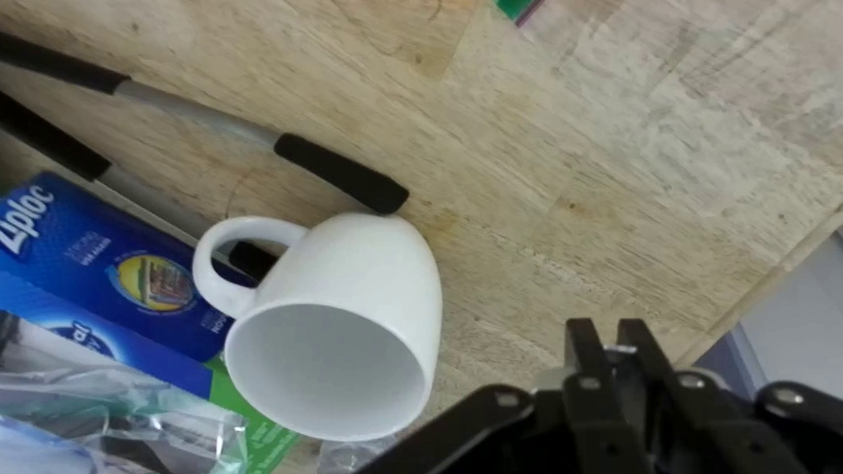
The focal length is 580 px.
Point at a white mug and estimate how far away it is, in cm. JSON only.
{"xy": [363, 283], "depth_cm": 25.8}
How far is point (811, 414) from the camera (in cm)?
11.3
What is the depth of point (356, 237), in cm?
28.4
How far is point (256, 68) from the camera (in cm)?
29.3
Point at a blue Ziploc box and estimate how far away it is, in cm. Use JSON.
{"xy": [109, 255], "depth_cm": 32.0}
